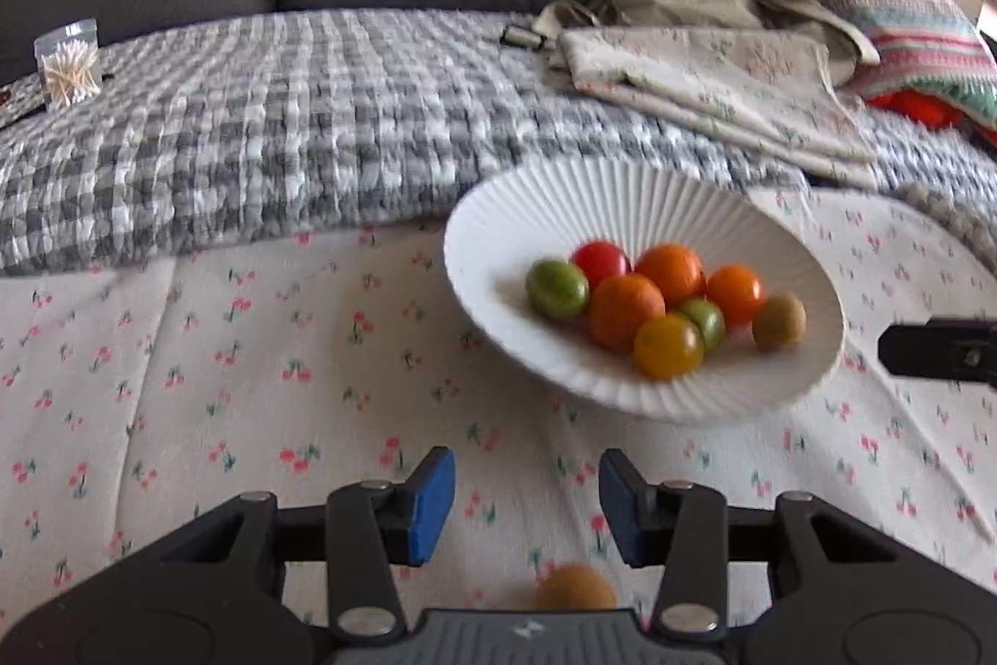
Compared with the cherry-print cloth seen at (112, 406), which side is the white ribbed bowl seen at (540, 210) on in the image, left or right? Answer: Right.
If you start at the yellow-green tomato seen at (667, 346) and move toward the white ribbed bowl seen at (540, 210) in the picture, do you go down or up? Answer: Up.
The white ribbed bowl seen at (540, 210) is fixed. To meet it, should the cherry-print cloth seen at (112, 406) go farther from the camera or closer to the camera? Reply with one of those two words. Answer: Farther.
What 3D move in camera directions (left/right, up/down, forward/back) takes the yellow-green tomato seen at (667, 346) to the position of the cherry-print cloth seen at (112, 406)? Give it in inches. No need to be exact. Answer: Left by 10 in, then down by 1 in, then back by 1 in.
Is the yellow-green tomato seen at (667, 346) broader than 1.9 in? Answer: Nope.
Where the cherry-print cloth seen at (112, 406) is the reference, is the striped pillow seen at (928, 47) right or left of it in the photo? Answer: Right.
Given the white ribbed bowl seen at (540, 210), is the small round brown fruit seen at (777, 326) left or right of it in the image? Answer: Right.
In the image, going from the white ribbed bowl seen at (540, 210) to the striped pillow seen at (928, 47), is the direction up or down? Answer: Up.
